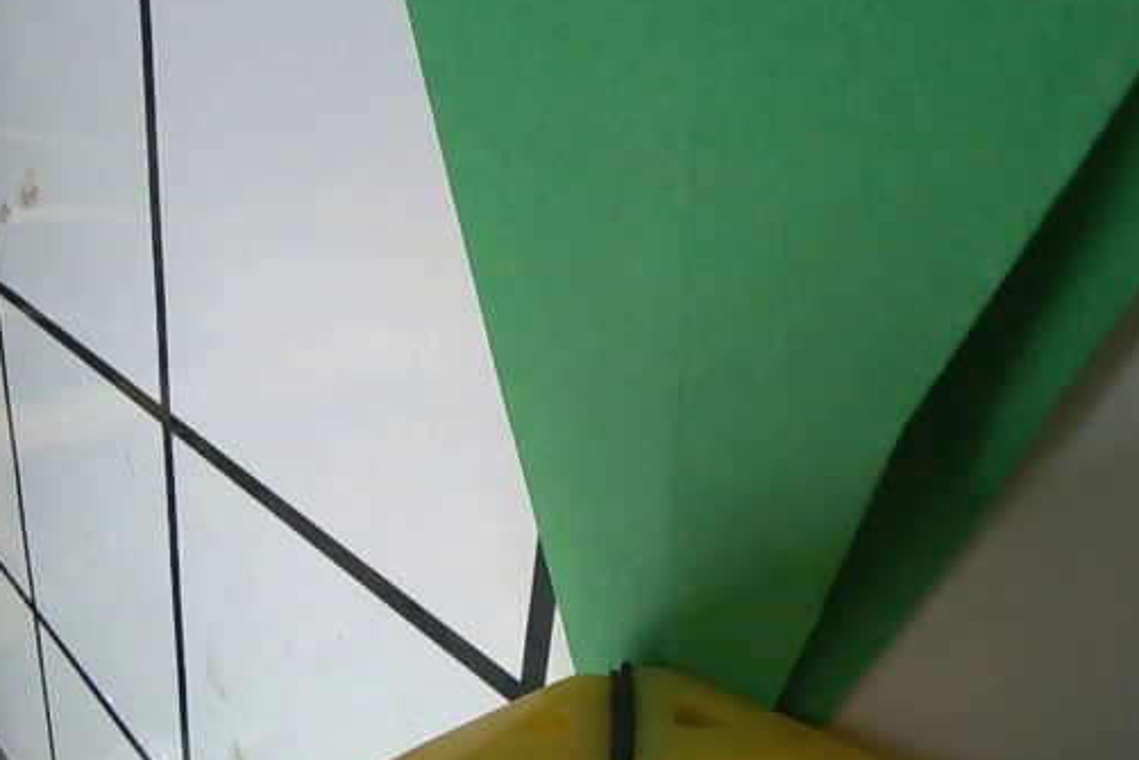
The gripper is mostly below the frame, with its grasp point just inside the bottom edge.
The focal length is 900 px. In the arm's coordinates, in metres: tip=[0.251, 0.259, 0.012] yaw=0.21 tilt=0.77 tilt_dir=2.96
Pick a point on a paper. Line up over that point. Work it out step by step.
Paper: at (788, 182)
Going straight down, the gripper lands at: (643, 713)
Gap right in the picture ≈ 0.019 m
Gap up in the picture ≈ 0.054 m
Picture right, in the arm's axes = (cos(yaw), sin(yaw)) = (cos(0.21), sin(0.21)) = (0.978, 0.208)
Picture up, in the arm's axes = (-sin(yaw), cos(yaw)) = (-0.208, 0.978)
Move = gap right × picture right + gap up × picture up = 0.019 × (0.978, 0.208) + 0.054 × (-0.208, 0.978) = (0.007, 0.057) m
Target = tip + move = (0.251, 0.259) + (0.007, 0.057) = (0.258, 0.316) m
Length of the move = √(0.007² + 0.057²) = 0.057 m
Already lined up (within 0.02 m)? 0.057 ≥ 0.02, so no
